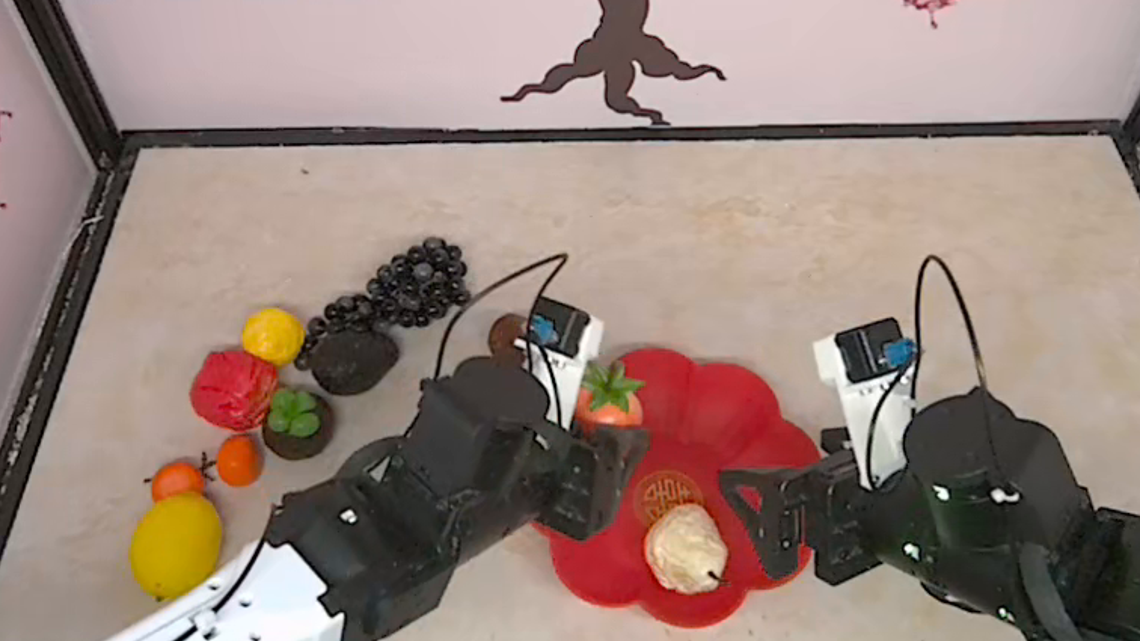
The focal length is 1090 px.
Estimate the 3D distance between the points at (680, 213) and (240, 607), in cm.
73.4
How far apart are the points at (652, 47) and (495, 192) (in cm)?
23.5
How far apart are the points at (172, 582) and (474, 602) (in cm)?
24.1
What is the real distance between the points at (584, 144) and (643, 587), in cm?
52.4
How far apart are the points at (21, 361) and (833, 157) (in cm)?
88.3
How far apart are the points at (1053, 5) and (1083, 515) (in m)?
0.792
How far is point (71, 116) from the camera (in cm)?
119.9
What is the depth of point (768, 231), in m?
1.153
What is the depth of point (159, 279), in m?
1.116
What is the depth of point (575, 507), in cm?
69.6
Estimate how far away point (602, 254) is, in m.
1.129
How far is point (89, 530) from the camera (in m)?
0.940
